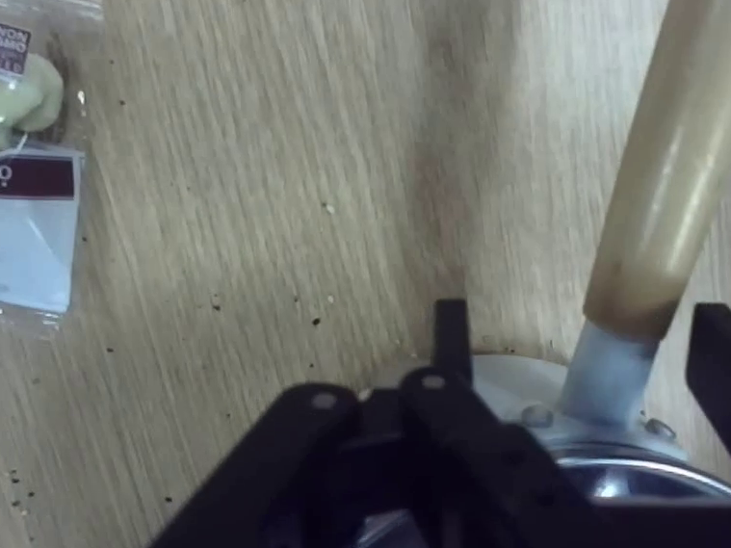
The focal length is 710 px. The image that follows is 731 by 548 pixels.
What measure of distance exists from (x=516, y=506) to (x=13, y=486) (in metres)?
0.204

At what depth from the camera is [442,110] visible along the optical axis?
0.742 feet

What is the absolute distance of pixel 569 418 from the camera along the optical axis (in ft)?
0.563

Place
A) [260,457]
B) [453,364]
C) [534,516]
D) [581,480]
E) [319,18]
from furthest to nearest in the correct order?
1. [319,18]
2. [581,480]
3. [453,364]
4. [260,457]
5. [534,516]

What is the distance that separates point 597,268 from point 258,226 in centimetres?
11.0

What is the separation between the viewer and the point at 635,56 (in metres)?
0.228

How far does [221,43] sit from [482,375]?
0.431 feet

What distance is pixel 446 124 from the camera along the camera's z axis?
8.94 inches

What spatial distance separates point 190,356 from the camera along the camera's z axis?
0.773 feet

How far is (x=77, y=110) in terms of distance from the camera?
0.710 feet

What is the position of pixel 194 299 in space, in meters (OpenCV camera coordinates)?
(-0.053, 0.008, 0.232)

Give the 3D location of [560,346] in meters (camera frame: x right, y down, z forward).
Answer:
(0.070, 0.026, 0.248)

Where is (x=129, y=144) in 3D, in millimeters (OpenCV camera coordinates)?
(-69, -38, 220)

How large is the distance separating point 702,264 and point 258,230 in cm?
15.8

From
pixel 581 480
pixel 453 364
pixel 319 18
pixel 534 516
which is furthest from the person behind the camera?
pixel 319 18

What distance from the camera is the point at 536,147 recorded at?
0.232 metres

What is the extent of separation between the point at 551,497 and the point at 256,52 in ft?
0.560

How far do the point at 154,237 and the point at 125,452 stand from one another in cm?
7.1

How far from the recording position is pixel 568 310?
245 millimetres

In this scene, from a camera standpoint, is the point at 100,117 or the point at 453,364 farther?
the point at 100,117

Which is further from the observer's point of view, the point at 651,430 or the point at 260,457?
the point at 651,430

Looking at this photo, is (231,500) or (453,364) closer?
(231,500)

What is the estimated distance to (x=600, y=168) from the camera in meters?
0.235
